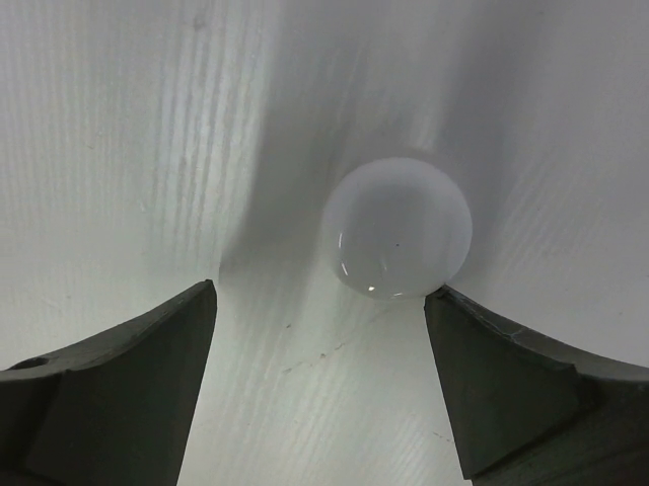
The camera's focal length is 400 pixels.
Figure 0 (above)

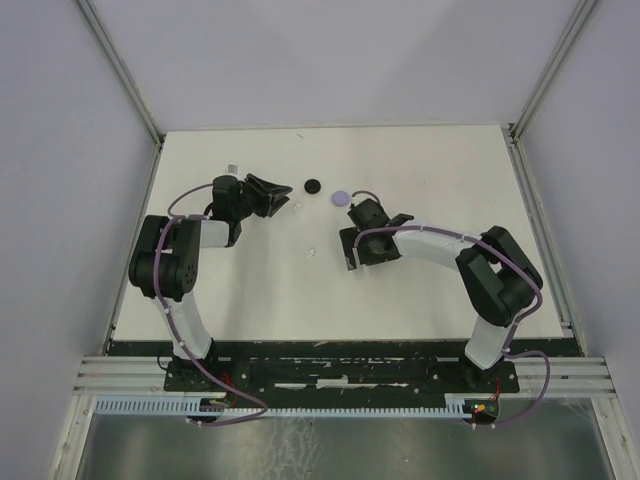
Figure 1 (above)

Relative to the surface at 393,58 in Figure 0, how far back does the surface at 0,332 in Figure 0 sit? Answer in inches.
2.3 inches
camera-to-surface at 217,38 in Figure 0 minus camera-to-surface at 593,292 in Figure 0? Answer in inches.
-1.2 inches
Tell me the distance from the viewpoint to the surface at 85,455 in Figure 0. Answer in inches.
2.7 inches
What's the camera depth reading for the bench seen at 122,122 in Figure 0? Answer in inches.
5.3 inches
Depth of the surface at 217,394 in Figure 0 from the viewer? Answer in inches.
7.4 inches
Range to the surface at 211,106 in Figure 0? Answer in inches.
5.1 inches
